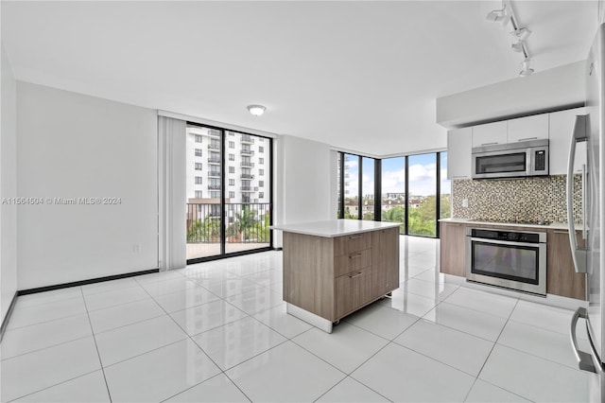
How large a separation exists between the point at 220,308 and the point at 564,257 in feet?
12.1

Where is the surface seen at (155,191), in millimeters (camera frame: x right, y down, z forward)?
(-2306, -156, 4289)

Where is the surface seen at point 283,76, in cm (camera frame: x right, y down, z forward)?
(-22, -142, 309)

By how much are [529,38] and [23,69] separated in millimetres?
4962

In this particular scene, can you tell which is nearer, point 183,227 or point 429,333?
point 429,333

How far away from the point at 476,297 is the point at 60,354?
408 centimetres

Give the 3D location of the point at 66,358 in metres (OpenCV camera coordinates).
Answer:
(-1.74, 1.16, 2.02)

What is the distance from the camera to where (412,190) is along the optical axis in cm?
815

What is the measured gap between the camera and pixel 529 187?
3.59 m

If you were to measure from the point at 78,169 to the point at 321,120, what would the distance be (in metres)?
3.68

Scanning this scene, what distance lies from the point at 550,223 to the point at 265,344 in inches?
142

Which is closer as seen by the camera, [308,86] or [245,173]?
[308,86]

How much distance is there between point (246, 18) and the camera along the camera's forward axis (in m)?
2.14

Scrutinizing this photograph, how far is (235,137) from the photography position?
18.0ft

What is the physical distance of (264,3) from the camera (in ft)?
6.49

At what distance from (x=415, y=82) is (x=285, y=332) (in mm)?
3078

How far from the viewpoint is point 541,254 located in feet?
9.89

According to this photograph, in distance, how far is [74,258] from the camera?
3.56 m

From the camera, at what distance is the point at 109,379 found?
1791 millimetres

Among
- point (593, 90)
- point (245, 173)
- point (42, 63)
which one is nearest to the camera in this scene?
point (593, 90)

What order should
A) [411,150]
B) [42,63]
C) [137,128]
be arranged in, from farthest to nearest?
[411,150] > [137,128] > [42,63]

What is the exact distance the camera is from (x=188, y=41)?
2418 millimetres

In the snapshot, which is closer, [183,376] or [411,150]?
[183,376]
